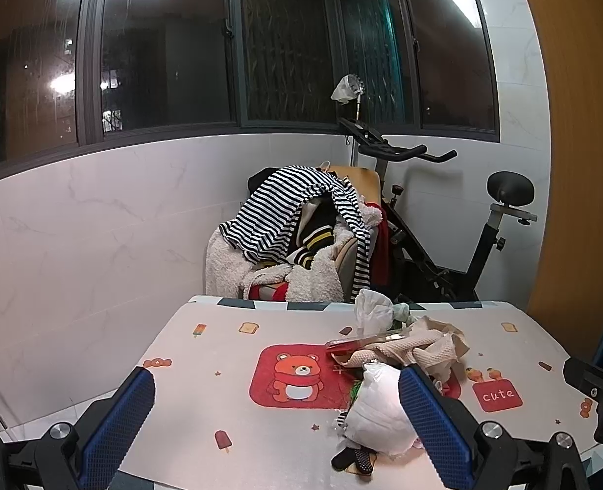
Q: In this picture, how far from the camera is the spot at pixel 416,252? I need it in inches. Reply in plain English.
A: Looking through the camera, the spot at pixel 416,252 is about 50.9 inches away.
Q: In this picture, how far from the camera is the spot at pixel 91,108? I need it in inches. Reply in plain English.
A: Looking through the camera, the spot at pixel 91,108 is about 36.3 inches away.
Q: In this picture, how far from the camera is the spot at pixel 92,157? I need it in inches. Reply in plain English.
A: Looking through the camera, the spot at pixel 92,157 is about 33.9 inches away.
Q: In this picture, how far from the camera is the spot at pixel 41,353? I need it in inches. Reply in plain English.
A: Looking through the camera, the spot at pixel 41,353 is about 30.8 inches away.
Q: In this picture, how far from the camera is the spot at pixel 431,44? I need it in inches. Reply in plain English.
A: Looking through the camera, the spot at pixel 431,44 is about 50.9 inches away.
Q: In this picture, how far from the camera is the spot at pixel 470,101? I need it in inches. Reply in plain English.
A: Looking through the camera, the spot at pixel 470,101 is about 48.7 inches away.
